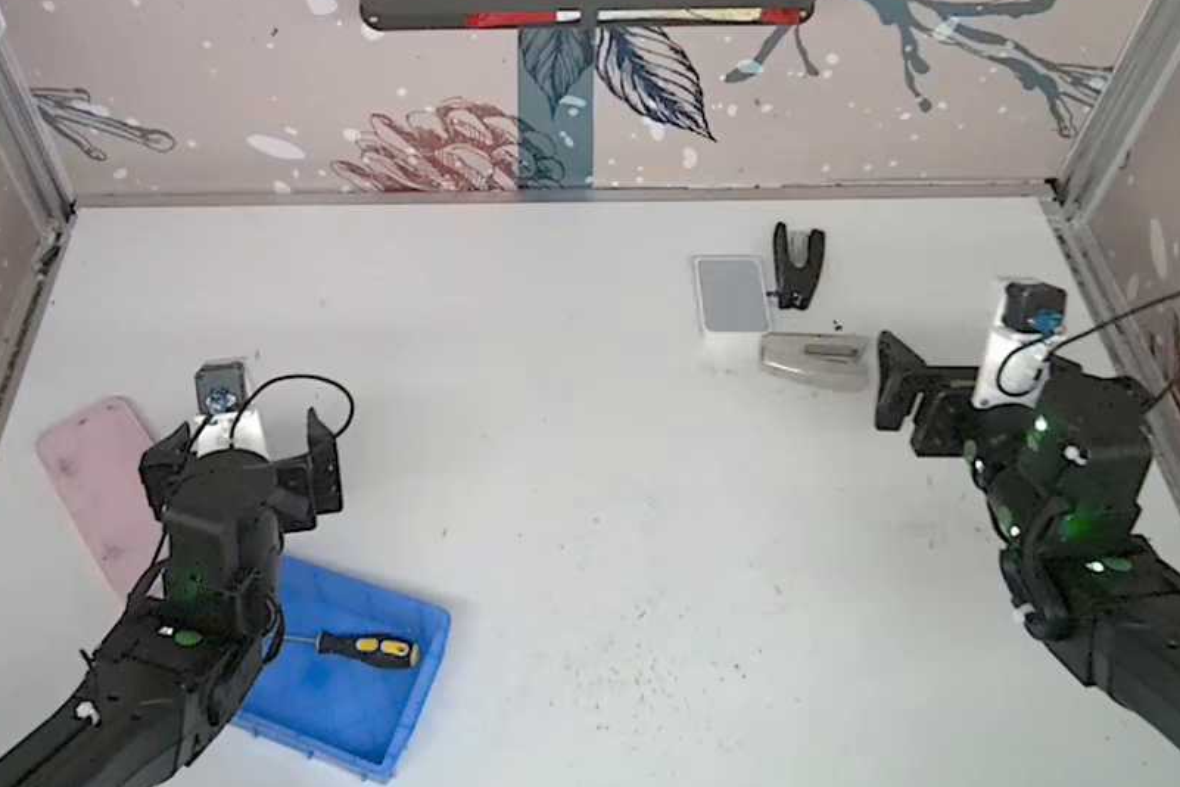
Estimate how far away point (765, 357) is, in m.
1.081
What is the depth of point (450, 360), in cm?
108.7
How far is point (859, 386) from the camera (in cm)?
106.0
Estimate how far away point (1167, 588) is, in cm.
61.5
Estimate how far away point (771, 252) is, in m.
1.182
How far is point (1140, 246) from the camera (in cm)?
117.2
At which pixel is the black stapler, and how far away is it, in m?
(794, 280), 1.131 m
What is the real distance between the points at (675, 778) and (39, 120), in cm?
93.6
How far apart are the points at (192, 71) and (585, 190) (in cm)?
46.2
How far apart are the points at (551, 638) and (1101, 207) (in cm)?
83.7
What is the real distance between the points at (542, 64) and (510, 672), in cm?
62.2
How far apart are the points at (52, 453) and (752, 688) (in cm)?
65.7
